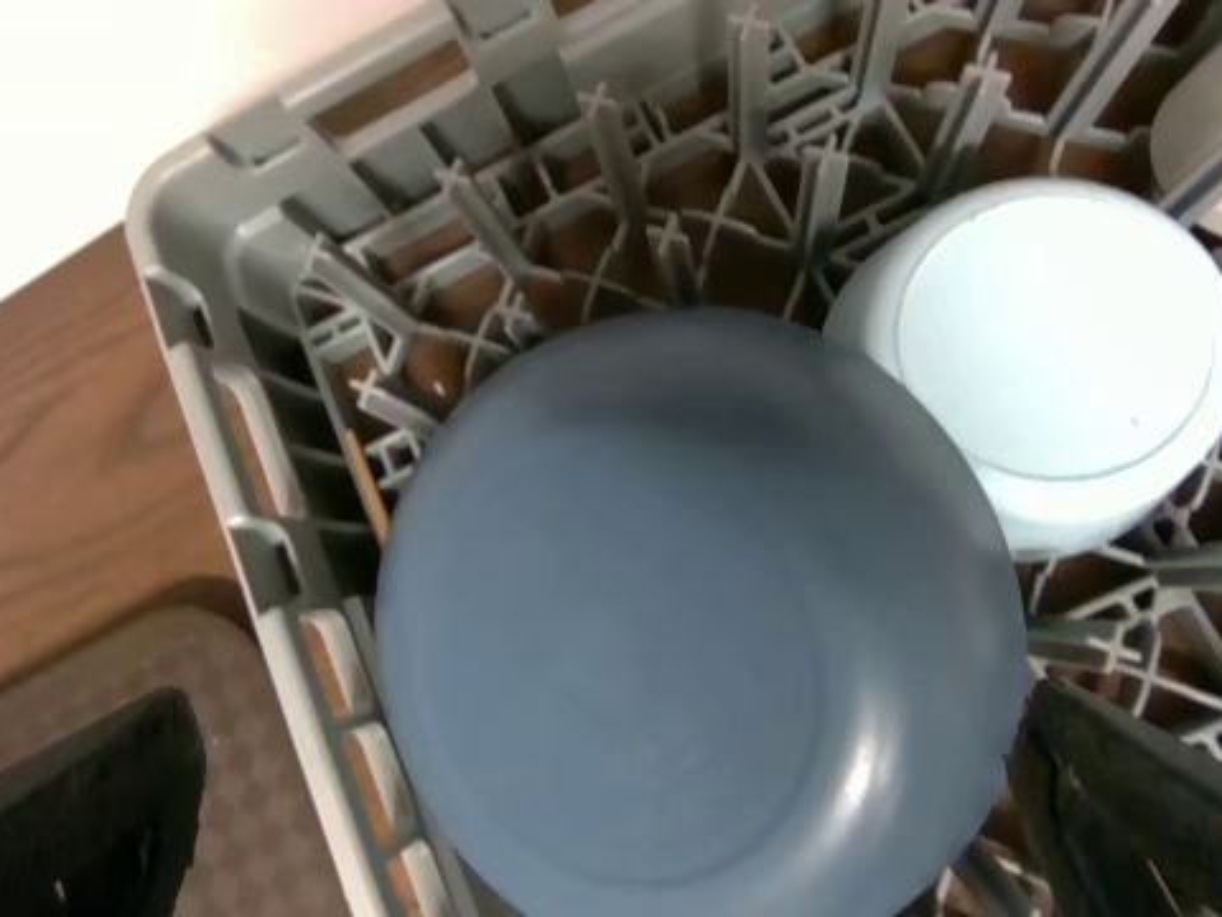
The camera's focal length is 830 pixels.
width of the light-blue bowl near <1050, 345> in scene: 4 inches
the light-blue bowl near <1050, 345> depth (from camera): 9 inches
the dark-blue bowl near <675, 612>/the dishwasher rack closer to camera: The dark-blue bowl
